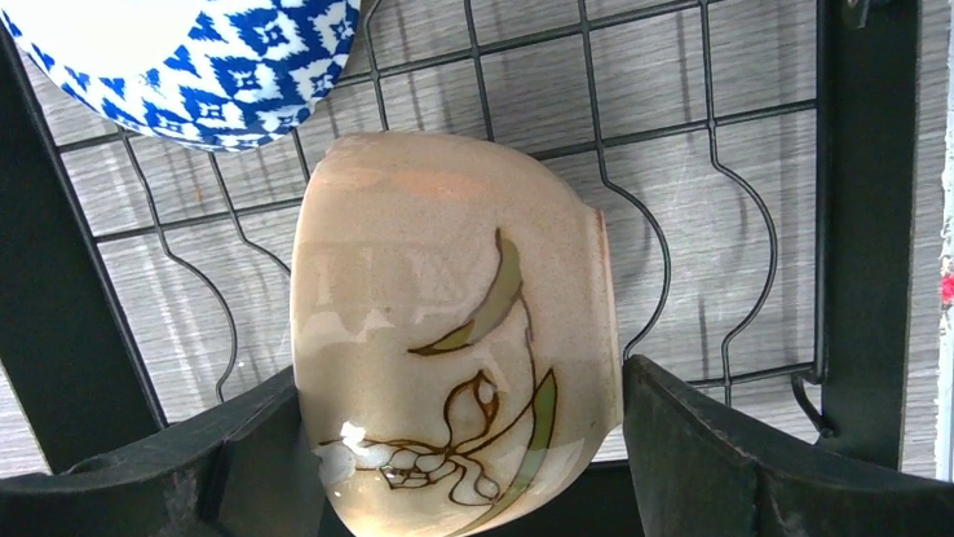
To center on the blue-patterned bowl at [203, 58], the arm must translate left.
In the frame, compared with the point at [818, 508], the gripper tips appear higher.
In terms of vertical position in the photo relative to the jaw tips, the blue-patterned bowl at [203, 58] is further up.
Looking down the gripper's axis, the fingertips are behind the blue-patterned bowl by 7 cm.
